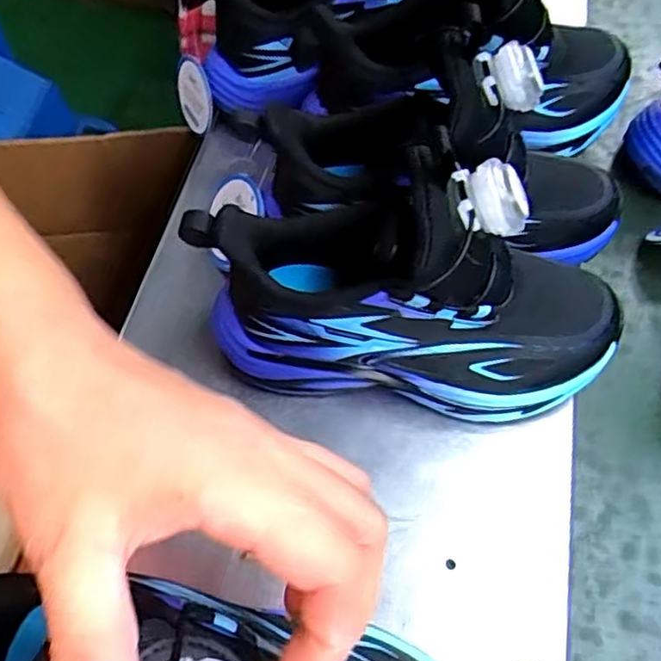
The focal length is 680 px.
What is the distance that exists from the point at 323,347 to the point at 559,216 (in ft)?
0.480

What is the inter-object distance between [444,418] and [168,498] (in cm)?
19.6

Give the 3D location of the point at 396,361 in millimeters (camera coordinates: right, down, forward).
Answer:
(30, 14, 313)

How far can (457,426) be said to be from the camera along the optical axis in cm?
33.8

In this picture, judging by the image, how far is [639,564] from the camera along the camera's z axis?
324mm

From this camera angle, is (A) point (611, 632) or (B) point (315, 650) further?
(A) point (611, 632)

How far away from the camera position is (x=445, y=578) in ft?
0.991

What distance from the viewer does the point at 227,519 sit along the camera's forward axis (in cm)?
17.3

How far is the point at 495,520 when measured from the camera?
317mm

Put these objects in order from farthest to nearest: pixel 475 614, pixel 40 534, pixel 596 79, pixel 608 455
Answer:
pixel 596 79, pixel 608 455, pixel 475 614, pixel 40 534

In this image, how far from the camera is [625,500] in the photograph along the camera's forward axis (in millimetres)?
339

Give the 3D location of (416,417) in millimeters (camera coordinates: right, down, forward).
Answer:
(43, 44, 342)

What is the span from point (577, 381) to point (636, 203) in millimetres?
190

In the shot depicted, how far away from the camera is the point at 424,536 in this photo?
0.309 meters

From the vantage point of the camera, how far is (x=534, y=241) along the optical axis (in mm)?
361

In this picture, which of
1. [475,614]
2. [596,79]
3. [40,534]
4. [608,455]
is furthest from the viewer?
[596,79]

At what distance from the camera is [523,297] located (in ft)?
1.033

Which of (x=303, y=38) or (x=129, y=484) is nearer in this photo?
(x=129, y=484)

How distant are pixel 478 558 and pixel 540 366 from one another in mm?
92

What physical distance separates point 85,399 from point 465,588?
0.656 feet

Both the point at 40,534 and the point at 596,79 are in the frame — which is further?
the point at 596,79

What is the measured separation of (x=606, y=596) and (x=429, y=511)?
9.1 centimetres

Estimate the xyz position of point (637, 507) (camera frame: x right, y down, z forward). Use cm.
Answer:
(15.2, 8.7, 33.8)
